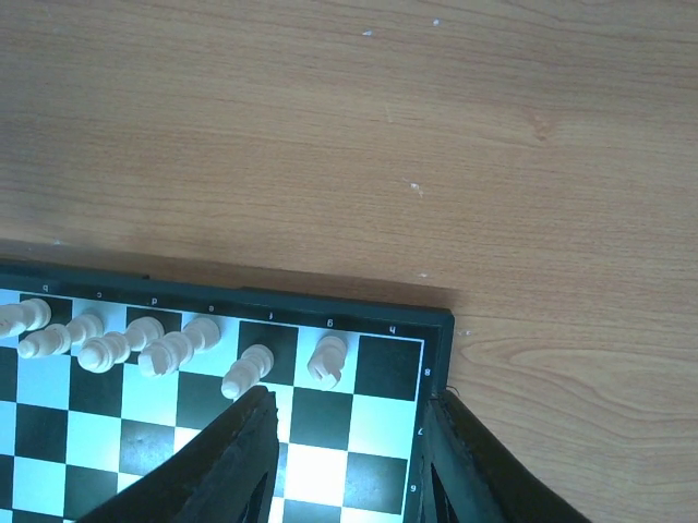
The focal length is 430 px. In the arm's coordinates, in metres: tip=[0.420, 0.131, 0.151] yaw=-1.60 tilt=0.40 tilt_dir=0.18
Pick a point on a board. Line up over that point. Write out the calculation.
Board: at (83, 433)
Going straight down, the gripper lands at: (376, 314)
Gap right in the image ≈ -0.163 m
Gap up in the image ≈ -0.073 m
Image right, in the arm's axes = (cos(yaw), sin(yaw)) = (cos(-1.60), sin(-1.60)) = (-0.029, -1.000)
Image up, in the arm's axes = (-sin(yaw), cos(yaw)) = (1.000, -0.029)
Move = gap right · image right + gap up · image up = -0.163 · (-0.029, -1.000) + (-0.073) · (1.000, -0.029) = (-0.068, 0.165) m
Target = tip + move = (0.420, 0.131) + (-0.068, 0.165) = (0.352, 0.296) m
Distance to move = √((-0.068)² + 0.165²) = 0.178 m
Lined up already (within 0.02 m)? 0.178 ≥ 0.02, so no
